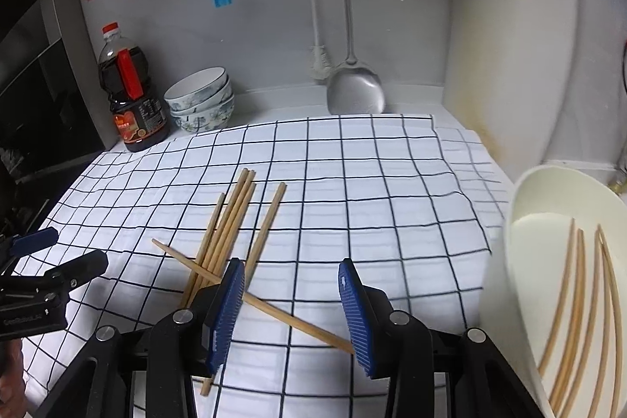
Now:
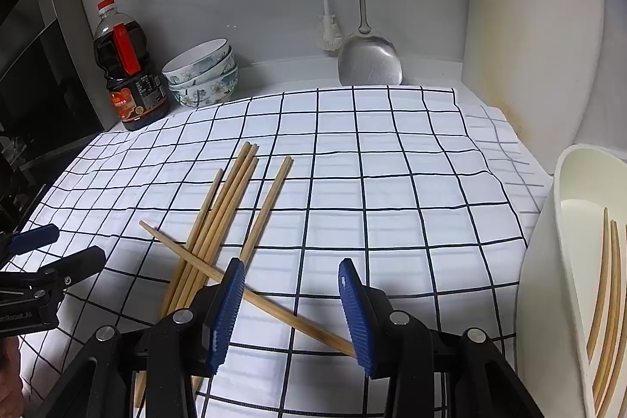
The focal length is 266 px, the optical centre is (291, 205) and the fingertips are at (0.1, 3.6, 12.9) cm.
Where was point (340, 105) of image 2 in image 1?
[328, 133]
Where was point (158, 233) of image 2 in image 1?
[169, 249]
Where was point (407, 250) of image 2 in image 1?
[385, 262]
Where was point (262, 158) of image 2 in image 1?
[259, 183]
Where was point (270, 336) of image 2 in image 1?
[271, 333]
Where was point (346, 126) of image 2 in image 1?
[333, 153]
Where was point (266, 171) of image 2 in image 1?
[263, 195]
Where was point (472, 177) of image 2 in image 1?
[445, 197]
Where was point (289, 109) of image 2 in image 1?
[282, 137]
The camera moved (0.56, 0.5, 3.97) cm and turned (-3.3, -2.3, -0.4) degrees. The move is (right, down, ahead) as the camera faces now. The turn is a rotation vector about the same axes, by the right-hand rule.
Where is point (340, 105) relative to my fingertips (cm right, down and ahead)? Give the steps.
Same point in image 1: (328, 133)
Lens distortion: too large to triangulate
Depth by eye ≈ 31.9 cm
Right of the camera ≈ 6.3 cm
Down from the camera ≈ -12.8 cm
Offset = (right, down, depth) - fingertips = (6.3, -12.8, 31.9) - (0.1, 3.6, 12.9) = (6.2, -16.4, 19.0) cm
Would the fingertips close on that exact spot? no
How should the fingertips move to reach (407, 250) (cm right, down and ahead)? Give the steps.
Same point in image 1: (385, 262)
Lens distortion: too large to triangulate
Depth by eye ≈ 18.2 cm
Right of the camera ≈ 8.6 cm
Down from the camera ≈ 3.3 cm
Offset = (right, down, depth) - fingertips = (8.6, 3.3, 18.2) - (0.1, 3.6, 12.9) = (8.5, -0.3, 5.3) cm
Would the fingertips close on that exact spot? no
